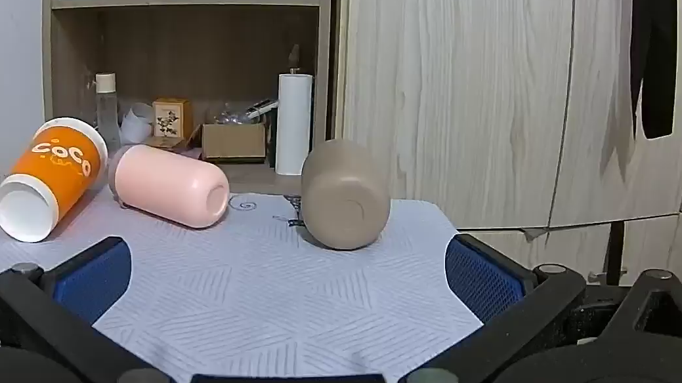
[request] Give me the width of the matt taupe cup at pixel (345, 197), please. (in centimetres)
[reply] 7.2cm
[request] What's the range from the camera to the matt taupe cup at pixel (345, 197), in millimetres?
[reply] 385mm
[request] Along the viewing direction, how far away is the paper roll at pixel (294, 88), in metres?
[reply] 0.840m
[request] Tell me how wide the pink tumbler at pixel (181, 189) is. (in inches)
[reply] 2.4in
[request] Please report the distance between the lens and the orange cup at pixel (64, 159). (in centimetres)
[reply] 41.6cm
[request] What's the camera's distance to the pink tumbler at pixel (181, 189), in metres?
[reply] 0.418m
